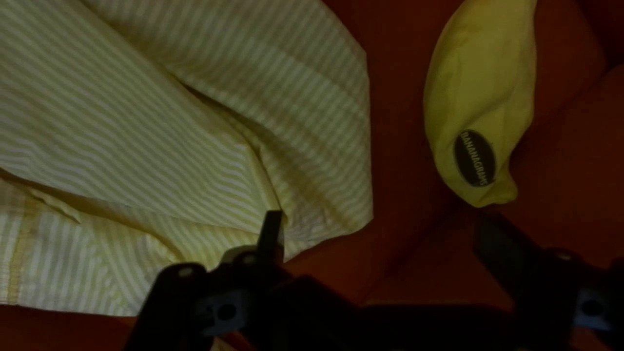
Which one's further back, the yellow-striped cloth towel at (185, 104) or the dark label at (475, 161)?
the dark label

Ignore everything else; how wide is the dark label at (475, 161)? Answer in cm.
3.1 cm

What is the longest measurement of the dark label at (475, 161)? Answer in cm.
5.1 cm

